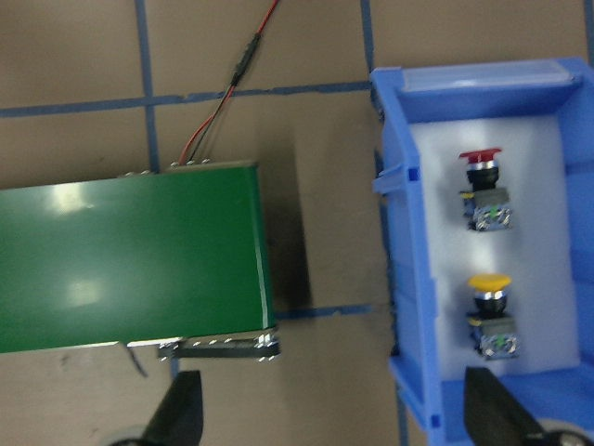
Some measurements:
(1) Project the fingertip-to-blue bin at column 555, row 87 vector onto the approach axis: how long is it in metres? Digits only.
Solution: 0.254
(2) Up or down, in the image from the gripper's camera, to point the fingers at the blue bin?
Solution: up
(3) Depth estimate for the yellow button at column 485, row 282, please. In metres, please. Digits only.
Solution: 0.406
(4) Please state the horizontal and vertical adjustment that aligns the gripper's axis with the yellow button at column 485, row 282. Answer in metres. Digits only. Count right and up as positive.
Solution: 0.163, -0.026
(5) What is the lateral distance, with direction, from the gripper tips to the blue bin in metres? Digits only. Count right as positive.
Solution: 0.223
